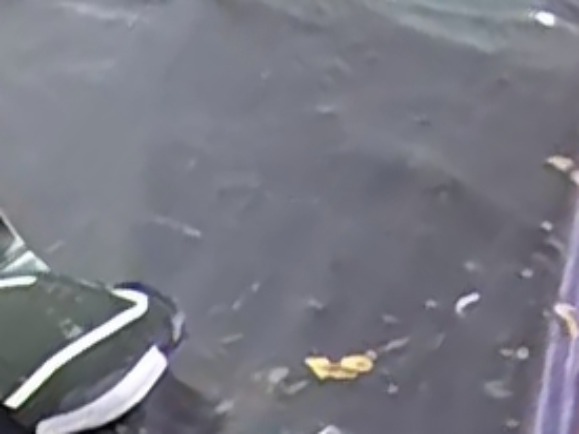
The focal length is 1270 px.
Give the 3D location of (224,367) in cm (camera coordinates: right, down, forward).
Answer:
(-2.9, 6.6, 55.6)

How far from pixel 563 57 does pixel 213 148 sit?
26.0 cm

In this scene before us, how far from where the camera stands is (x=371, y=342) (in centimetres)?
59.4

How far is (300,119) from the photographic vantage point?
0.782 m

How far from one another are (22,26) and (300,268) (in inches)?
13.65

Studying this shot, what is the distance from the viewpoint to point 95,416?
0.498 meters

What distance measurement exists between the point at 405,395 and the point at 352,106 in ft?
0.929

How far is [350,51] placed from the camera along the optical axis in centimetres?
86.5

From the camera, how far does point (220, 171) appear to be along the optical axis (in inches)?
29.16

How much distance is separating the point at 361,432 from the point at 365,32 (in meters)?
0.433

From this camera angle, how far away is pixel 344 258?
630 millimetres

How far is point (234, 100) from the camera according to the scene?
0.797 meters

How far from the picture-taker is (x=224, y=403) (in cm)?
53.6

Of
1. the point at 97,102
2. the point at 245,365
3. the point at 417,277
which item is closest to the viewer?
the point at 245,365

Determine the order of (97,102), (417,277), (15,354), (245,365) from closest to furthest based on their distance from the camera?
(15,354) < (245,365) < (417,277) < (97,102)

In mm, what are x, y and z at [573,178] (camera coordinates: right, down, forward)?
(157, -21, 727)

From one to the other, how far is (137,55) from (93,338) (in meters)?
0.366

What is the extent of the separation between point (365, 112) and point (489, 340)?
240 millimetres

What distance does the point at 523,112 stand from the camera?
78.6cm

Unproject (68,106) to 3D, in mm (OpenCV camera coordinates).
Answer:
(-132, -66, 757)

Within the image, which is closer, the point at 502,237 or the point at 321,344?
the point at 321,344

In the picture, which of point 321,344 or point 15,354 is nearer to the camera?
point 15,354

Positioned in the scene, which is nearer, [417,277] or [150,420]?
[150,420]
